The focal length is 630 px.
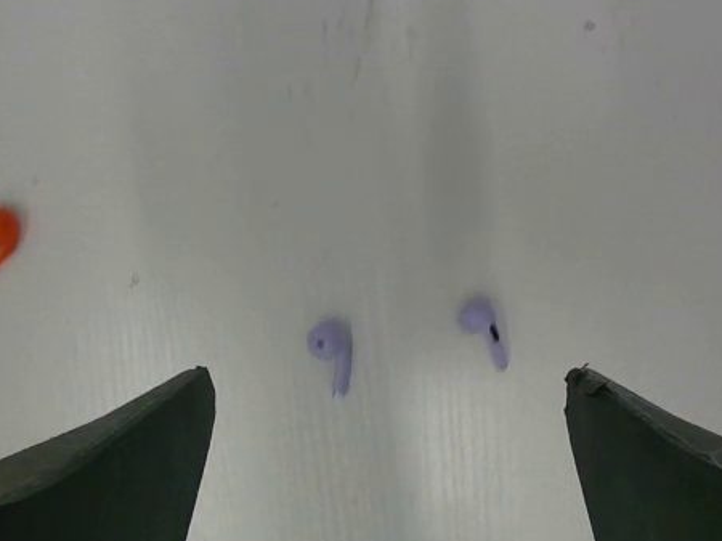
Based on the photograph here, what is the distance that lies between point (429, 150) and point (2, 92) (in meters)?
0.184

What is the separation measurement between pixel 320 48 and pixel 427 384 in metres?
0.153

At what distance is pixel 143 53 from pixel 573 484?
0.268 metres

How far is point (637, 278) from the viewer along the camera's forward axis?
273 millimetres

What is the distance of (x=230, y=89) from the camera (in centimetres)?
27.6

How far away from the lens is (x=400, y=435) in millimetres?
278

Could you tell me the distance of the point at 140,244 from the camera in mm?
279

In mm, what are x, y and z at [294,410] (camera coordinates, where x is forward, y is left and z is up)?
(279, 30, -63)

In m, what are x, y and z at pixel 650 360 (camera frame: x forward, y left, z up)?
(0.274, -0.131, -0.041)

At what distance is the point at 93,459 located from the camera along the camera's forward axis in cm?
9.2

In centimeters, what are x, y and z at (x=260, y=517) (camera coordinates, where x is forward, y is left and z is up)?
(28.1, 4.6, -11.3)

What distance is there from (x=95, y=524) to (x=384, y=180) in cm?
20.5

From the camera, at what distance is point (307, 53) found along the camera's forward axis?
27.4cm

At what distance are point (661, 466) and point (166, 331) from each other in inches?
9.01

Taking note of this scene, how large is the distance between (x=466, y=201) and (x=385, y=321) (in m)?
0.063

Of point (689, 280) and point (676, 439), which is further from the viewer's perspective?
point (689, 280)

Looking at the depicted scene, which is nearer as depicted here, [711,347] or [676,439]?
[676,439]

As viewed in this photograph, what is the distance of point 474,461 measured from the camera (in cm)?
27.8

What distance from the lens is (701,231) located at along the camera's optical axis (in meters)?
0.272

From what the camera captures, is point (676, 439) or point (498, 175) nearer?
point (676, 439)

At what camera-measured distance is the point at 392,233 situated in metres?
0.276
